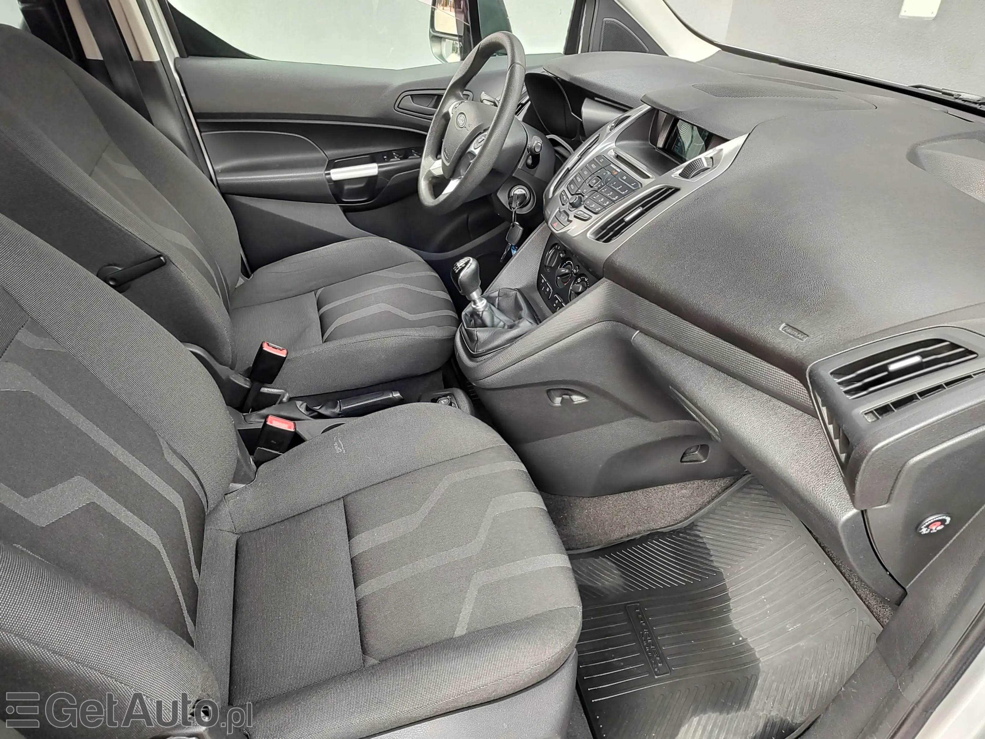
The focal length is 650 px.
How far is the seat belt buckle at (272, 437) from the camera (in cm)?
101.4
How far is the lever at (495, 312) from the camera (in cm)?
111.4
